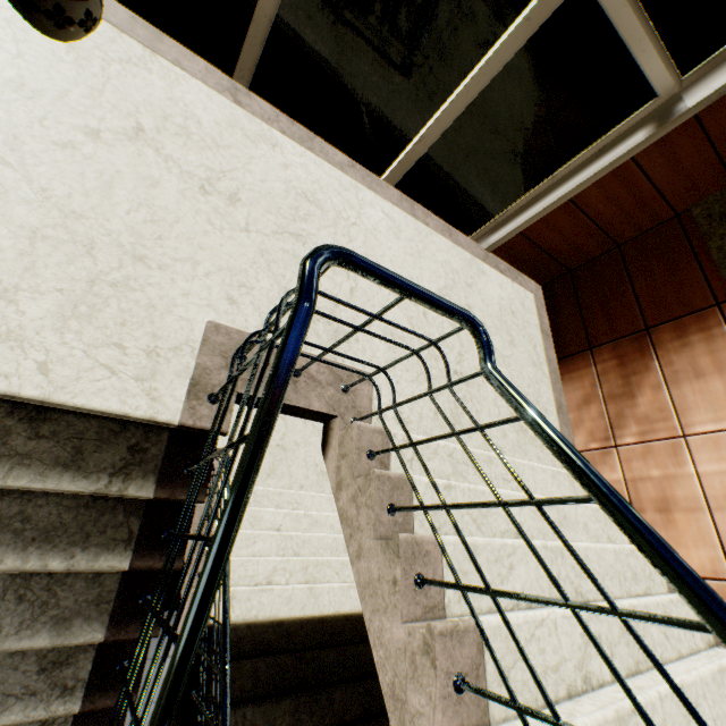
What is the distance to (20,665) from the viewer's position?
156cm

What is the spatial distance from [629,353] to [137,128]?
4161 millimetres

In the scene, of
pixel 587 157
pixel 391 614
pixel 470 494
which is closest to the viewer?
pixel 391 614

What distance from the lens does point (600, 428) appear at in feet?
11.3

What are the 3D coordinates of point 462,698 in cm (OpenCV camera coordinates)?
(32, 108, 117)

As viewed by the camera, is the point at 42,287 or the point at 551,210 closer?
the point at 42,287

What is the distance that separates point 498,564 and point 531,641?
0.32 meters

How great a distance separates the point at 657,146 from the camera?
2830 mm

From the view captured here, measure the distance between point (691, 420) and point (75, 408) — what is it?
159 inches

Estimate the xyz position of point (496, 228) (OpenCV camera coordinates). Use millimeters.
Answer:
(1386, -1398, 3775)

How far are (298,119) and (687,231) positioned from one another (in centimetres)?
356

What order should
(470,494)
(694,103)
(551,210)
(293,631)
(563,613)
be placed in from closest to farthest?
(563,613) → (470,494) → (694,103) → (551,210) → (293,631)

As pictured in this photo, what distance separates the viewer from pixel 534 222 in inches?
140

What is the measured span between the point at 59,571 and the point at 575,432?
3971 mm

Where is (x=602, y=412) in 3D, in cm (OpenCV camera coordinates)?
(228, 47, 345)

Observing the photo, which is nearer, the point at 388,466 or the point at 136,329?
the point at 136,329

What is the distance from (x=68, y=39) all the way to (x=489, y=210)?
3.30m

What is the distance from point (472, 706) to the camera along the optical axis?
118cm

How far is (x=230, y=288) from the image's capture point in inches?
77.5

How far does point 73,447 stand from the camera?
1500mm

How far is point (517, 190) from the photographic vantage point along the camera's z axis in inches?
135

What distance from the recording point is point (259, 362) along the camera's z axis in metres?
1.25

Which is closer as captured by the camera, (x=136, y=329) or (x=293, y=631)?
(x=136, y=329)
